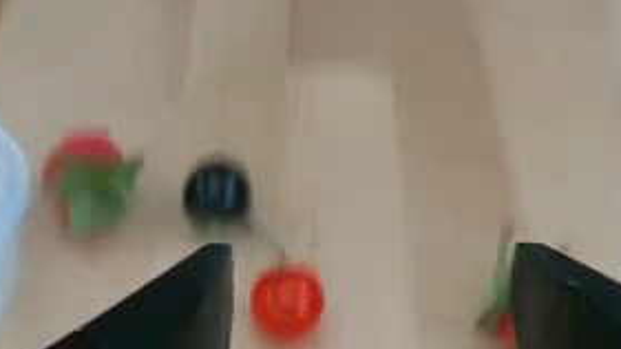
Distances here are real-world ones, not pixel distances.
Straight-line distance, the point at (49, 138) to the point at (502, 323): 193 millimeters.
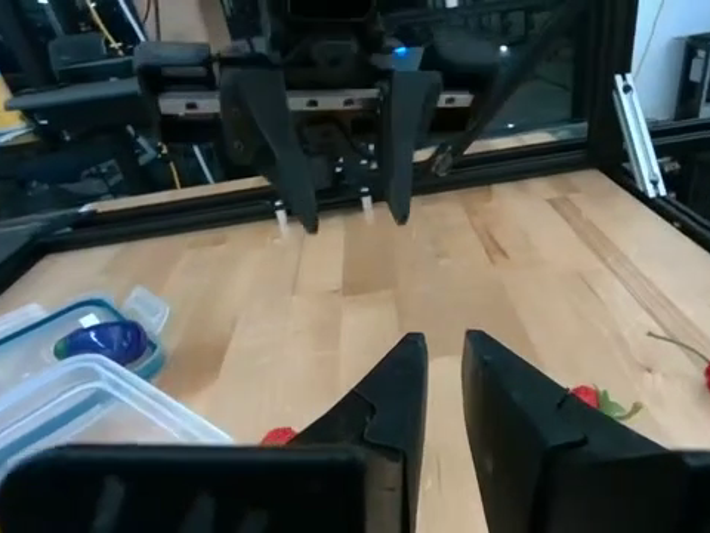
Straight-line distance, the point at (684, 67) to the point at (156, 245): 3502 millimeters.
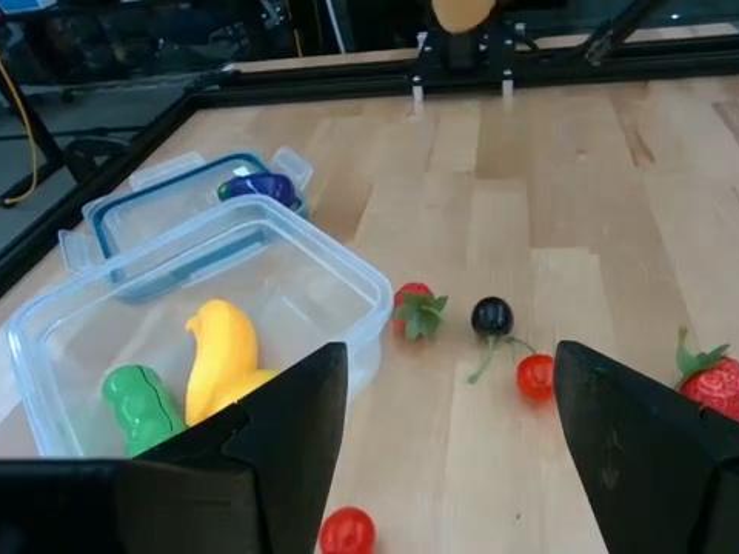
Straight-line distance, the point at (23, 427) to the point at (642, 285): 400 millimeters.
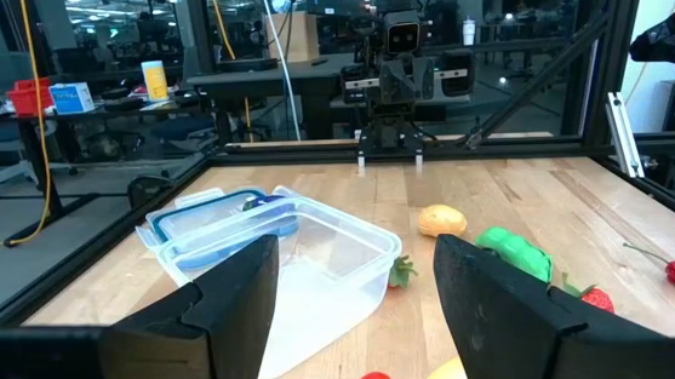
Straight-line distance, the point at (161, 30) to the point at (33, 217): 1763 millimeters.
